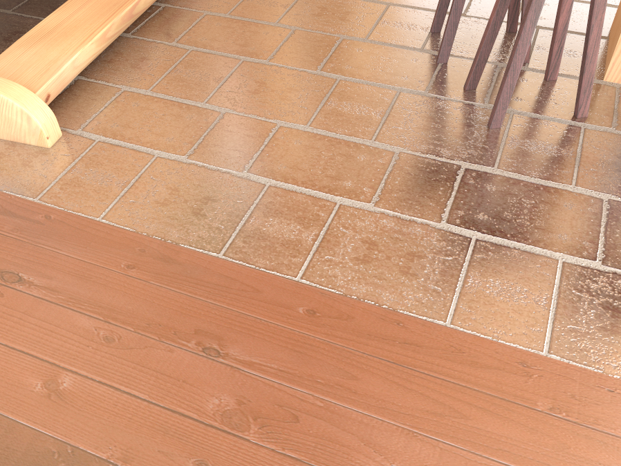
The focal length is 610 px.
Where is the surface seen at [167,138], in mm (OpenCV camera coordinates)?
(-622, -411, 2664)

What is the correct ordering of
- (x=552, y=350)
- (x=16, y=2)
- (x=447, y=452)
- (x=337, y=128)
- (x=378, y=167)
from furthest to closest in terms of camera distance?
(x=16, y=2), (x=337, y=128), (x=378, y=167), (x=552, y=350), (x=447, y=452)

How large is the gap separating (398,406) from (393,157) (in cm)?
113

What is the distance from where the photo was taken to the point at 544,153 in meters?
2.54

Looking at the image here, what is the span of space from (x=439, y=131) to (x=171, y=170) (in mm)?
1155

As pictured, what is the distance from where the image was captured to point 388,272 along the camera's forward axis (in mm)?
2114

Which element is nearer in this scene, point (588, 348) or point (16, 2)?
point (588, 348)

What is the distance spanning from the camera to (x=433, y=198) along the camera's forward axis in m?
2.36

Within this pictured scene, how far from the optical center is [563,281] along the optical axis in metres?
2.07

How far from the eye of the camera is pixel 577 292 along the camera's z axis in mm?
2037

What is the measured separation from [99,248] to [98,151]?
23.0 inches

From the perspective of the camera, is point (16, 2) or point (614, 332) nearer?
point (614, 332)

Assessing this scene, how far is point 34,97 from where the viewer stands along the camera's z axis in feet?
8.38

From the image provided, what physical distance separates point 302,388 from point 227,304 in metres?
0.40

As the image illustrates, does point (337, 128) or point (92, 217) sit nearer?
point (92, 217)

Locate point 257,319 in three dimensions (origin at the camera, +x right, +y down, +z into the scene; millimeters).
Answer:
(-172, 279, 1985)

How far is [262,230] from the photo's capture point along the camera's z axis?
7.42ft

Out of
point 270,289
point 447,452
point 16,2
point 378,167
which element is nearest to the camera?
point 447,452

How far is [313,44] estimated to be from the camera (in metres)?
3.20

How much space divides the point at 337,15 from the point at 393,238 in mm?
1717

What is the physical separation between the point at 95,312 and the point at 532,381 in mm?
1389

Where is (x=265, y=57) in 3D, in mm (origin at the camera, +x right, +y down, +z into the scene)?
(-230, -891, 3117)

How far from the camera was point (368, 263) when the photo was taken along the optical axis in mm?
2140
